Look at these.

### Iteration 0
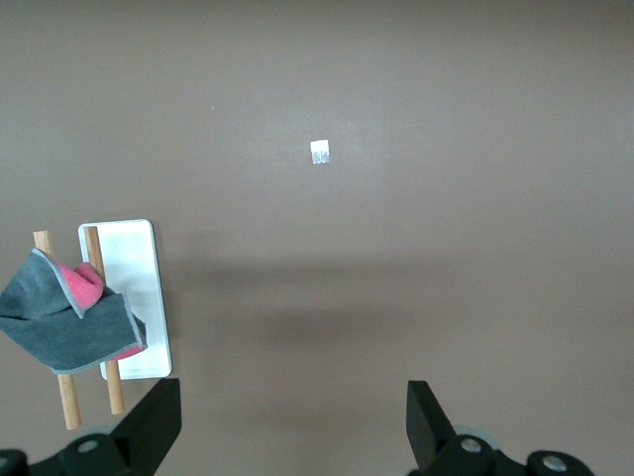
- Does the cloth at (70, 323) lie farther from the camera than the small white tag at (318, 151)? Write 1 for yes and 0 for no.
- 0
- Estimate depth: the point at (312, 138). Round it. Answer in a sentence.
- The distance from the camera to the point at (312, 138) is 21 in.

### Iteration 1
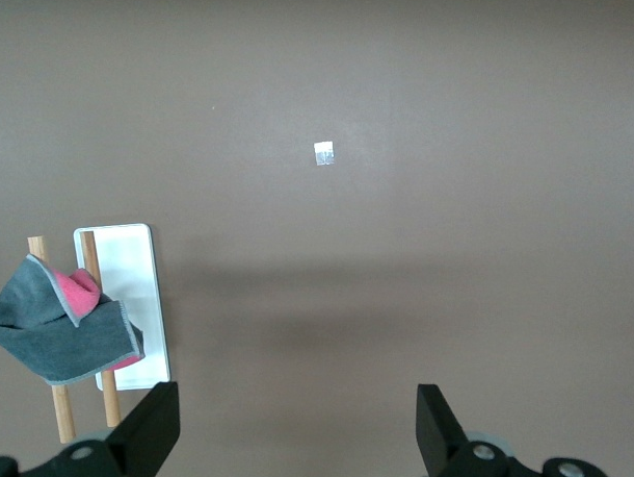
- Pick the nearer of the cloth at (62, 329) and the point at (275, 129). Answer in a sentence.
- Weighing the cloth at (62, 329) against the point at (275, 129) for camera distance, the nearer is the cloth at (62, 329).
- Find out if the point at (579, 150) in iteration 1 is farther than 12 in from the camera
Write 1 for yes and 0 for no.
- 1
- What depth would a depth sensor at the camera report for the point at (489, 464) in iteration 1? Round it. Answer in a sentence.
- The point at (489, 464) in iteration 1 sits 4 in from the camera.
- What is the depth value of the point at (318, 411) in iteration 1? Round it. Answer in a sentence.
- The z-distance from the camera to the point at (318, 411) in iteration 1 is 23 in.
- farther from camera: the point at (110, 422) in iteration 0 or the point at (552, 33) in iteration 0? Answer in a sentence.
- Comparing how far the point at (110, 422) in iteration 0 and the point at (552, 33) in iteration 0 are from the camera, the farther is the point at (110, 422) in iteration 0.
